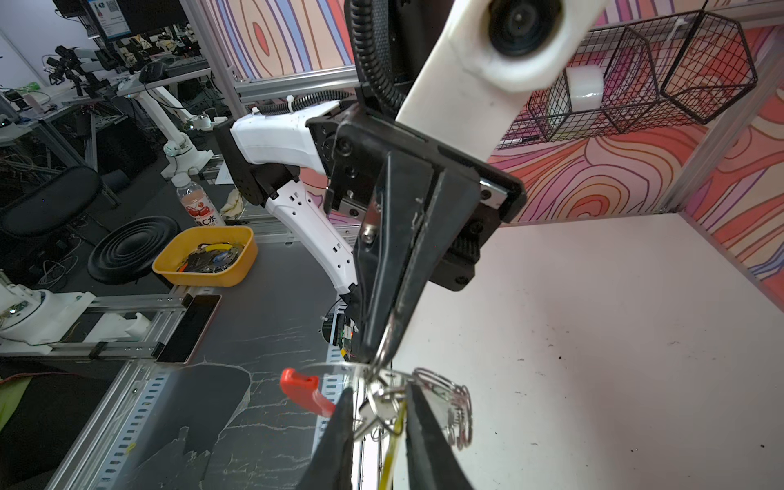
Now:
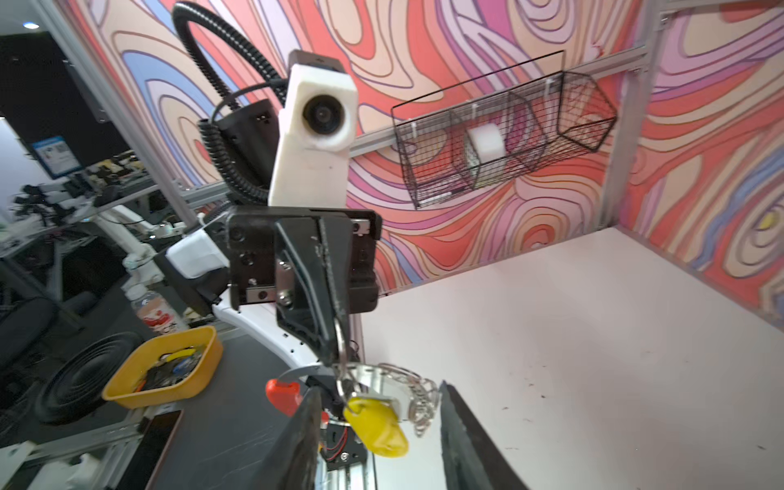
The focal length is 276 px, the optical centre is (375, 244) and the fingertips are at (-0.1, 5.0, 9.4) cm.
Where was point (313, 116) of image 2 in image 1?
[503, 17]
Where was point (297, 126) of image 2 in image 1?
[467, 29]
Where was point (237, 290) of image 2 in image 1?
[333, 196]
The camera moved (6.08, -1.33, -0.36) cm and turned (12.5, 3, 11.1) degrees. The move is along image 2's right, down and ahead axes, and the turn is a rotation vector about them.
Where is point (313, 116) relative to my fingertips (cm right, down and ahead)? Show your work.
Match in image 1: (503, 17)
Lens distortion: small
Corrected for the turn = (503, 17) rotated by (-12.5, -3, -11.1) degrees = (436, 91)
Shift in x = 436 − 313 = 123 px
Pixels from centre = 436 − 375 = 61 px
Depth = (focal length × move right − pixels from centre × move ahead) ÷ shift = (276 × 6.08 − 61 × (-0.36)) ÷ 123 = (1678.08 − (-21.96)) ÷ 123 = 1700.04 ÷ 123 = 13.8 cm
Right of the camera ≈ -3.1 cm
Down from the camera ≈ -6.0 cm
Offset = (right, down, depth) − fingertips = (-3.1, -6.0, 13.8) − (-0.1, 5.0, 9.4) = (-3.0, -11.0, 4.4) cm
Between the fingers? no
